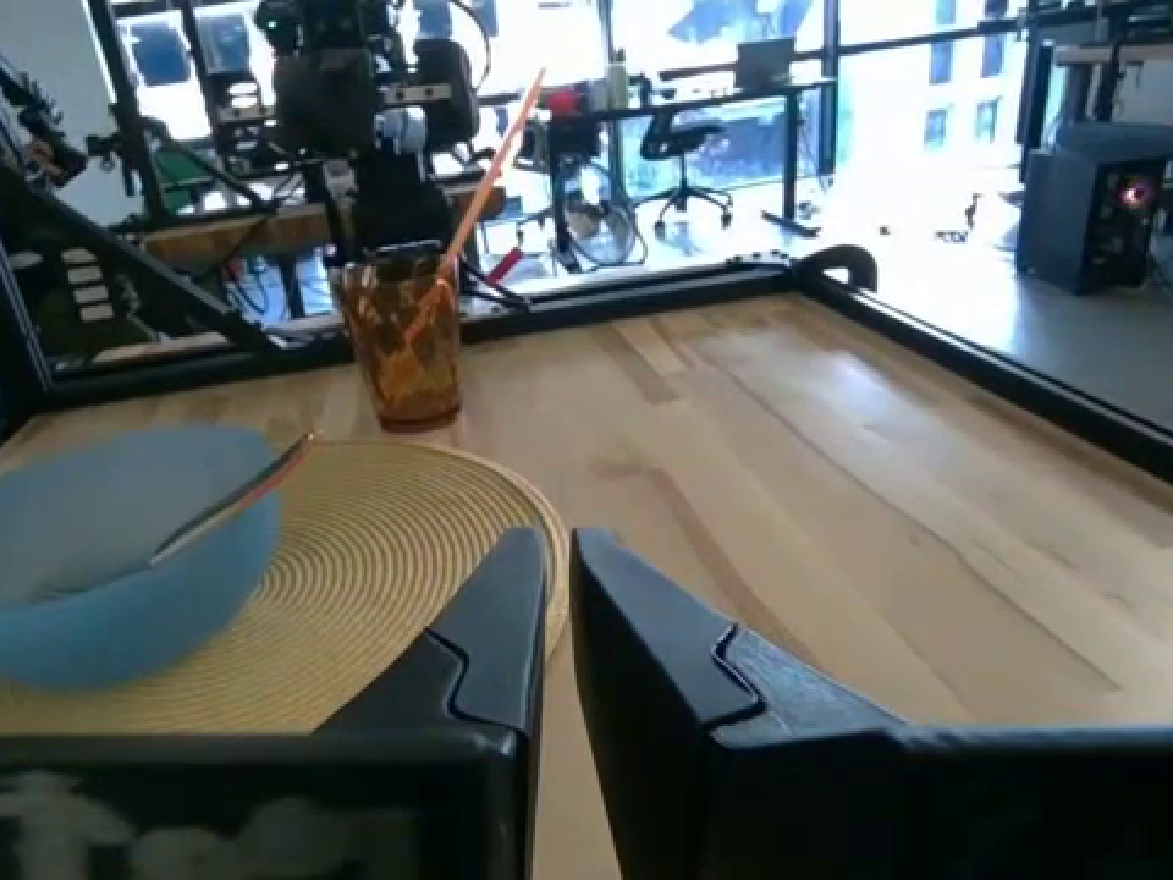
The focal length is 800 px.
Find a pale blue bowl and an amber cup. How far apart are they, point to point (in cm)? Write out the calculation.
Pale blue bowl: at (62, 526), depth ≈ 42.5 cm
Amber cup: at (397, 306), depth ≈ 52.8 cm
Difference in the image plane ≈ 21.5 cm
Depth difference = 52.8 − 42.5 = 10.3 cm
Straight-line distance = √(difference in the image plane² + depth difference²) = √(21.5² + 10.3²) = 23.8 cm
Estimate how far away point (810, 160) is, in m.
4.53
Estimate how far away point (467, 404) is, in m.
0.61
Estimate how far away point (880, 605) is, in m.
0.34
